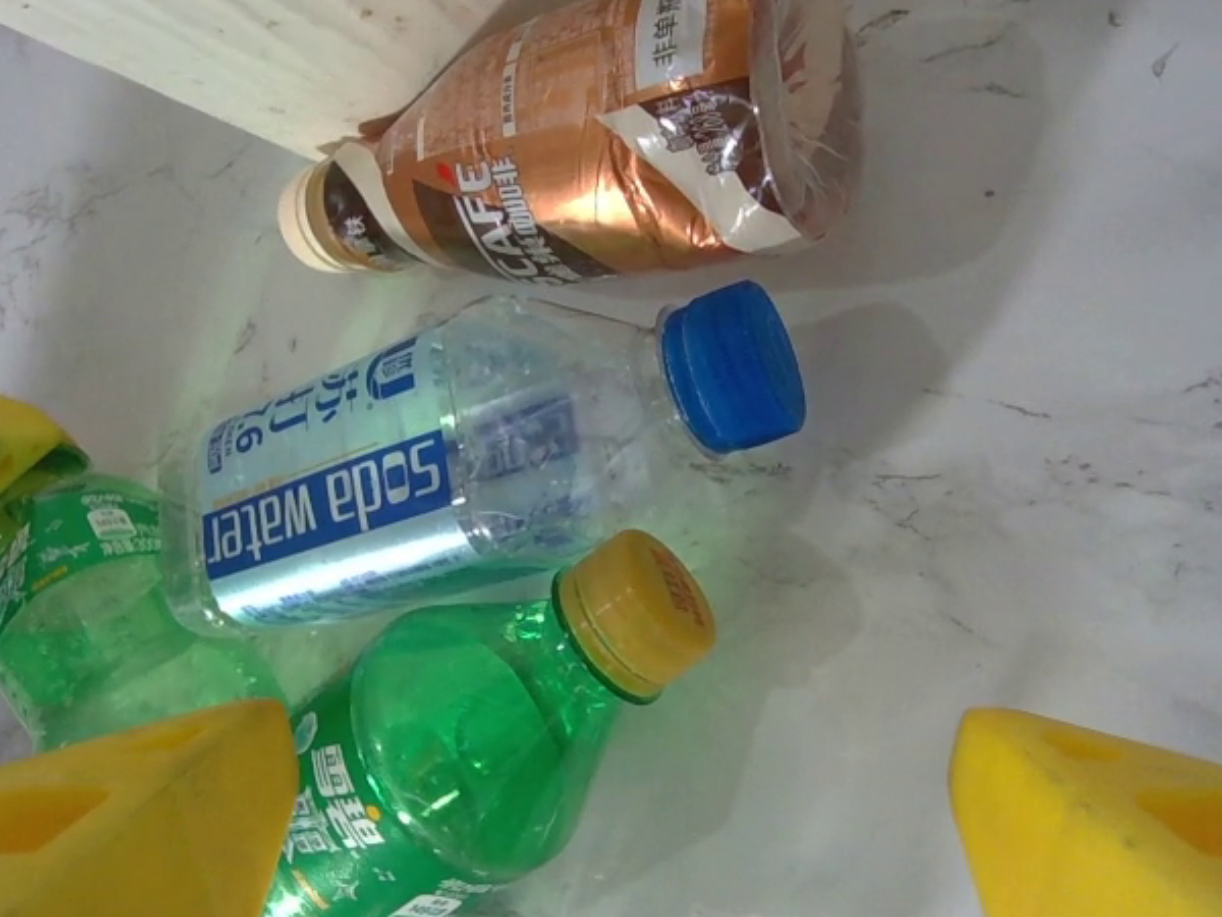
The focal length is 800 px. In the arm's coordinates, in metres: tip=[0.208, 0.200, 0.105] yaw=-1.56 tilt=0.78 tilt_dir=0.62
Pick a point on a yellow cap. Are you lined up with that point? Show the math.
Yellow cap: at (634, 610)
Going straight down, the gripper lands at: (837, 674)
Offset right in the image ≈ -0.026 m
Offset up in the image ≈ 0.014 m
Image right, in the arm's axes = (cos(yaw), sin(yaw)) = (cos(-1.56), sin(-1.56)) = (0.011, -1.000)
Image up, in the arm's axes = (-sin(yaw), cos(yaw)) = (1.000, 0.011)
Move = offset right × image right + offset up × image up = -0.026 × (0.011, -1.000) + 0.014 × (1.000, 0.011) = (0.014, 0.026) m
Goal = tip + move = (0.208, 0.200) + (0.014, 0.026) = (0.222, 0.226) m
Length of the move = √(0.014² + 0.026²) = 0.030 m
Lined up (within 0.02 m)? 0.030 ≥ 0.02, so no
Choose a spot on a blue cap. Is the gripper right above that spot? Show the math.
Blue cap: at (730, 355)
Going straight down, the gripper lands at: (837, 674)
Offset right in the image ≈ -0.006 m
Offset up in the image ≈ 0.061 m
Image right, in the arm's axes = (cos(yaw), sin(yaw)) = (cos(-1.56), sin(-1.56)) = (0.011, -1.000)
Image up, in the arm's axes = (-sin(yaw), cos(yaw)) = (1.000, 0.011)
Move = offset right × image right + offset up × image up = -0.006 × (0.011, -1.000) + 0.061 × (1.000, 0.011) = (0.061, 0.007) m
Goal = tip + move = (0.208, 0.200) + (0.061, 0.007) = (0.269, 0.207) m
Length of the move = √(0.061² + 0.007²) = 0.061 m
Lined up (within 0.02 m)? 0.061 ≥ 0.02, so no
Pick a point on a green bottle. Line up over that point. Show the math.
Green bottle: at (449, 757)
Going straight down, the gripper lands at: (837, 674)
Offset right in the image ≈ -0.061 m
Offset up in the image ≈ -0.014 m
Image right, in the arm's axes = (cos(yaw), sin(yaw)) = (cos(-1.56), sin(-1.56)) = (0.011, -1.000)
Image up, in the arm's axes = (-sin(yaw), cos(yaw)) = (1.000, 0.011)
Move = offset right × image right + offset up × image up = -0.061 × (0.011, -1.000) + (-0.014) × (1.000, 0.011) = (-0.015, 0.061) m
Goal = tip + move = (0.208, 0.200) + (-0.015, 0.061) = (0.193, 0.261) m
Length of the move = √((-0.015)² + 0.061²) = 0.063 m
Lined up to begin with (within 0.02 m)? 0.063 ≥ 0.02, so no
